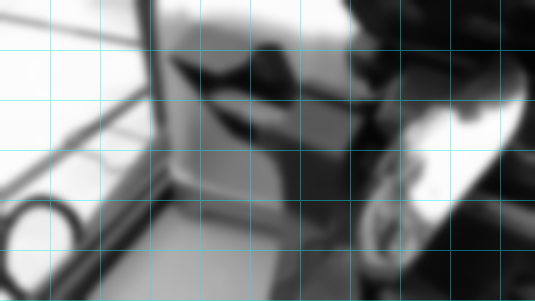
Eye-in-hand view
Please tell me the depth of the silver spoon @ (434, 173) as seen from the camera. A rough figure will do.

85 mm

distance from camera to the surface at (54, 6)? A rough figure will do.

3337 mm

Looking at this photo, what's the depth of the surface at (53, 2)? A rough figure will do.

3415 mm

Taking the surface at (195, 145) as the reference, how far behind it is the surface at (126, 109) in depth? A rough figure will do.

1894 mm

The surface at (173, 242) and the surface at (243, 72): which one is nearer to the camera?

the surface at (243, 72)

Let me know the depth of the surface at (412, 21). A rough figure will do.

103 mm

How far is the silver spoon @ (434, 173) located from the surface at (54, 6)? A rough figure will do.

3698 mm

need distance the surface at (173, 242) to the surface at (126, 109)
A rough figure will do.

1985 mm

